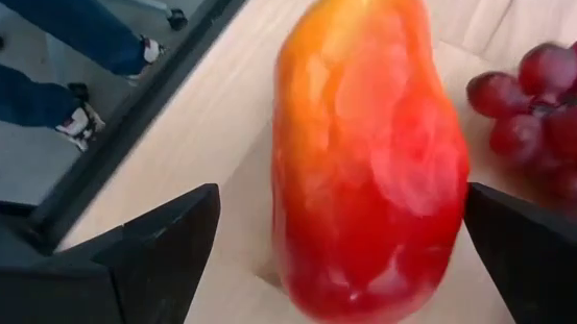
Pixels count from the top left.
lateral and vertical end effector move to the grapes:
71 millimeters to the right; 22 millimeters up
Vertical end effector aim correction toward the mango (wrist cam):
up
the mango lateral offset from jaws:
5 millimeters to the right
